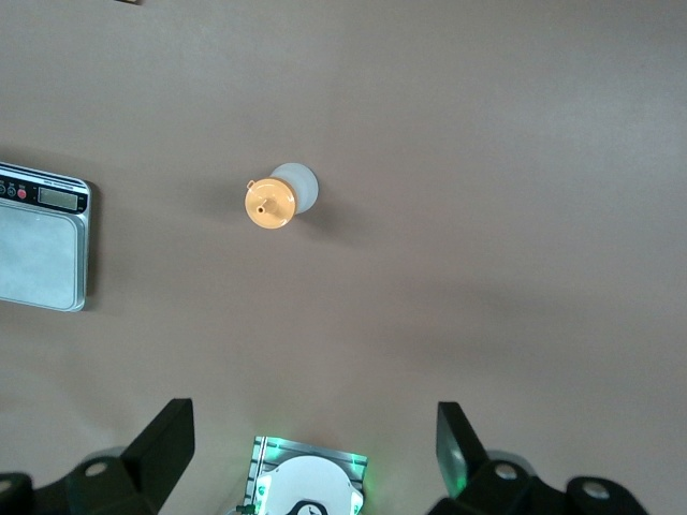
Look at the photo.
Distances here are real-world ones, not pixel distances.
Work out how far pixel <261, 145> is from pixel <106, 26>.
Somewhere around 24.7 cm.
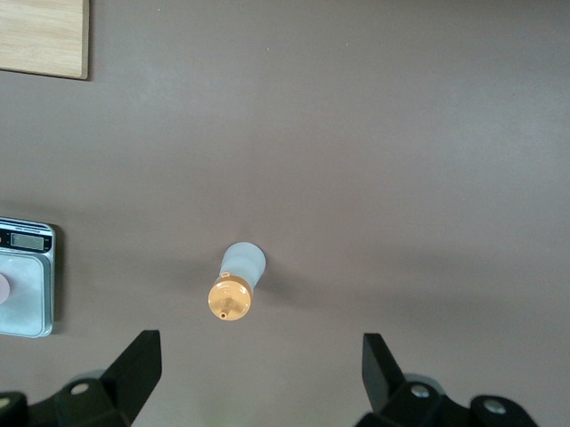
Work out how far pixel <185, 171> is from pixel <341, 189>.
Somewhere around 25.1 cm.
